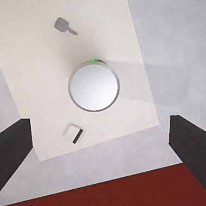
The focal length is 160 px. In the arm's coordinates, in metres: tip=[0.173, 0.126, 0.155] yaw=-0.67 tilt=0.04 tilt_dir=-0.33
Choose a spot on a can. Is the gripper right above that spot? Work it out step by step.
Can: pixel (94, 85)
Where the gripper would land: (97, 97)
Error right in the image ≈ -0.004 m
Error up in the image ≈ 0.015 m
Image right, in the arm's axes = (cos(yaw), sin(yaw)) = (cos(-0.67), sin(-0.67)) = (0.784, -0.621)
Image up, in the arm's axes = (-sin(yaw), cos(yaw)) = (0.621, 0.784)
Move = error right × image right + error up × image up = -0.004 × (0.784, -0.621) + 0.015 × (0.621, 0.784) = (0.006, 0.014) m
New position = tip + move = (0.173, 0.126) + (0.006, 0.014) = (0.179, 0.140) m
Distance to move = √(0.006² + 0.014²) = 0.015 m
Lined up (within 0.02 m)? 0.015 < 0.02, so yes
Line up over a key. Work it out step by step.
Key: pixel (63, 26)
Where the gripper would land: (97, 97)
Error right in the image ≈ -0.059 m
Error up in the image ≈ 0.107 m
Image right, in the arm's axes = (cos(yaw), sin(yaw)) = (cos(-0.67), sin(-0.67)) = (0.784, -0.621)
Image up, in the arm's axes = (-sin(yaw), cos(yaw)) = (0.621, 0.784)
Move = error right × image right + error up × image up = -0.059 × (0.784, -0.621) + 0.107 × (0.621, 0.784) = (0.020, 0.121) m
New position = tip + move = (0.173, 0.126) + (0.020, 0.121) = (0.193, 0.247) m
Distance to move = √(0.020² + 0.121²) = 0.123 m
Lined up before the move (within 0.02 m)? 0.123 ≥ 0.02, so no
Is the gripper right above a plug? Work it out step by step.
Plug: pixel (72, 134)
Where the gripper would land: (97, 97)
Error right in the image ≈ -0.050 m
Error up in the image ≈ -0.106 m
Image right, in the arm's axes = (cos(yaw), sin(yaw)) = (cos(-0.67), sin(-0.67)) = (0.784, -0.621)
Image up, in the arm's axes = (-sin(yaw), cos(yaw)) = (0.621, 0.784)
Move = error right × image right + error up × image up = -0.050 × (0.784, -0.621) + (-0.106) × (0.621, 0.784) = (-0.105, -0.052) m
New position = tip + move = (0.173, 0.126) + (-0.105, -0.052) = (0.068, 0.074) m
Distance to move = √((-0.105)² + (-0.052)²) = 0.117 m
Lined up (within 0.02 m)? 0.117 ≥ 0.02, so no
